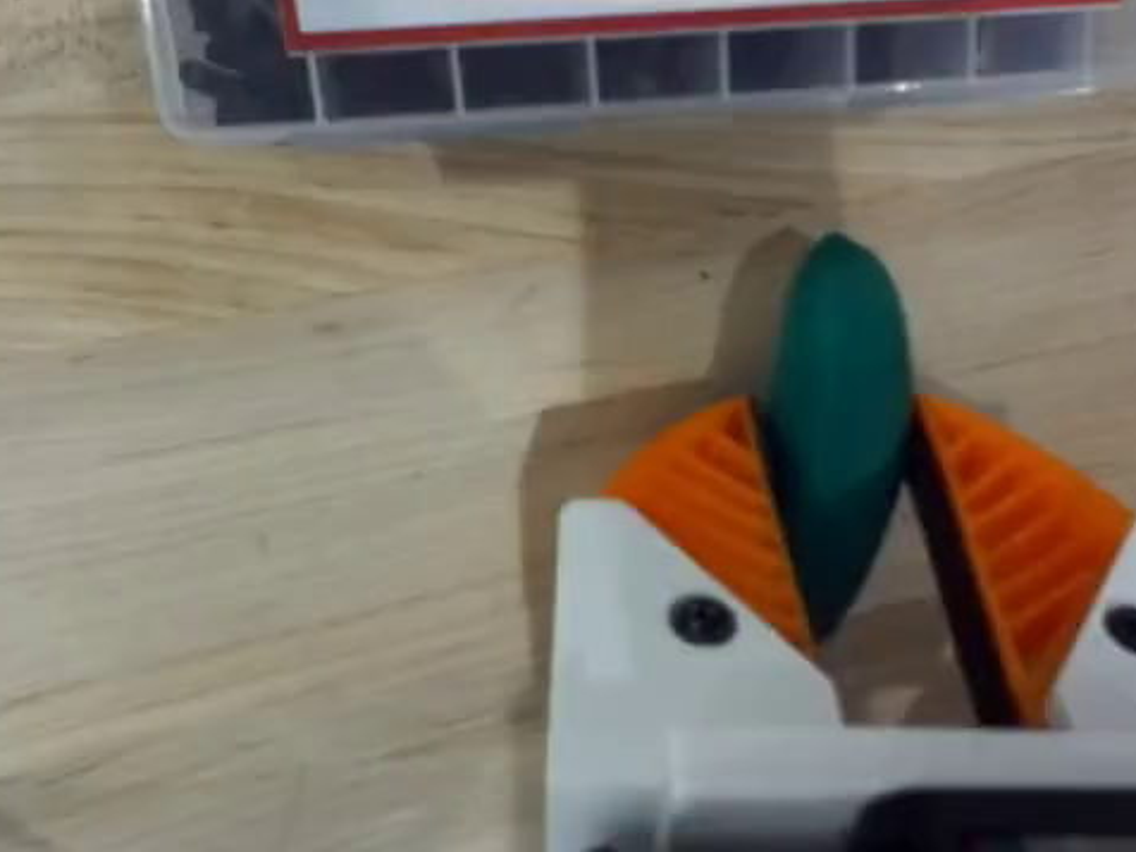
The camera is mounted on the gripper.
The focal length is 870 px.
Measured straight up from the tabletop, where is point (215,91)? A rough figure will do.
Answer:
3 centimeters.
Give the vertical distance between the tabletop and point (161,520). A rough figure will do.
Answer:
0 centimeters.
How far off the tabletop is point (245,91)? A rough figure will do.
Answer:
3 centimeters.
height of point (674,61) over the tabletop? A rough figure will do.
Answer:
3 centimeters.
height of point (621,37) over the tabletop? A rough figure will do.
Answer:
4 centimeters.
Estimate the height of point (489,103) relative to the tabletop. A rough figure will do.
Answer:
3 centimeters.
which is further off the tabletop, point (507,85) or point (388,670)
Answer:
Point (507,85).
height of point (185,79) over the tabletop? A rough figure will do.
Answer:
3 centimeters.
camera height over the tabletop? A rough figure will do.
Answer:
19 centimeters.
